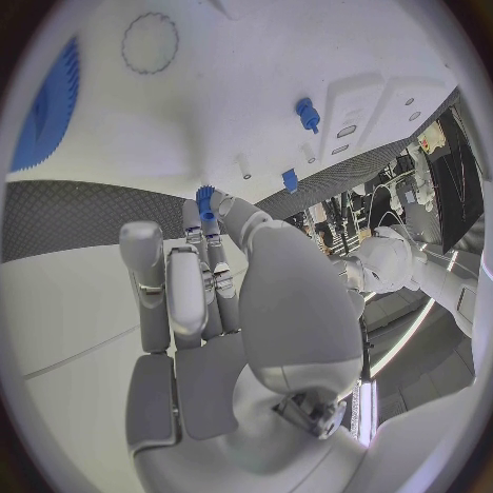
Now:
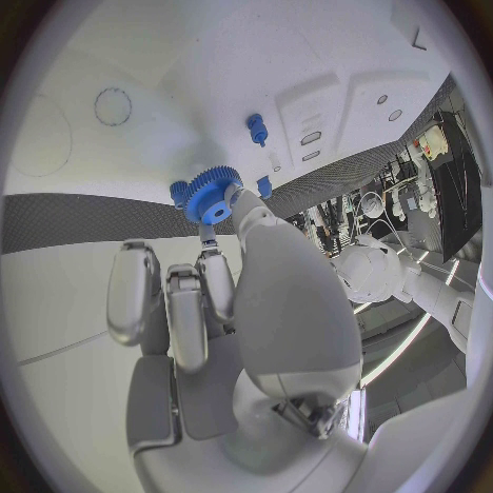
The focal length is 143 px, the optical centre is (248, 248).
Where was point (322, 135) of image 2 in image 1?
[356, 129]
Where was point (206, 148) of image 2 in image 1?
[248, 129]
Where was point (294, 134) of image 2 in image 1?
[335, 125]
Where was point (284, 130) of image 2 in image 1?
[327, 120]
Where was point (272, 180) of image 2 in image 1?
[298, 173]
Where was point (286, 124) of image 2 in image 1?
[331, 115]
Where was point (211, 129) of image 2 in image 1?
[260, 106]
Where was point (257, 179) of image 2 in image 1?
[283, 172]
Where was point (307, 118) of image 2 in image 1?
[350, 111]
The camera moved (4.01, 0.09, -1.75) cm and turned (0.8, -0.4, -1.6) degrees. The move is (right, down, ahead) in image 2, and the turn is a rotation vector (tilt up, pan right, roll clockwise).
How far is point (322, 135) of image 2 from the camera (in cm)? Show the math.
Same point in image 1: (356, 129)
Lens distortion: too large to triangulate
Estimated depth ≈ 12.8 cm
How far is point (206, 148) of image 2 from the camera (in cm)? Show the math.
Same point in image 1: (248, 129)
Lens distortion: too large to triangulate
Estimated depth ≈ 11.3 cm
